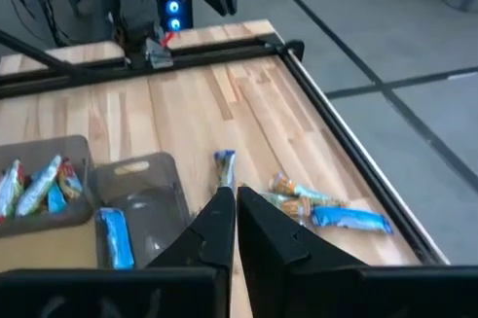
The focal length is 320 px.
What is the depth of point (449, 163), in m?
1.664
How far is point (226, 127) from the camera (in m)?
0.669
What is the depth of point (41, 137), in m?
0.655
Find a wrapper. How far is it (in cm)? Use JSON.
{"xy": [118, 237], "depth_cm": 47.3}
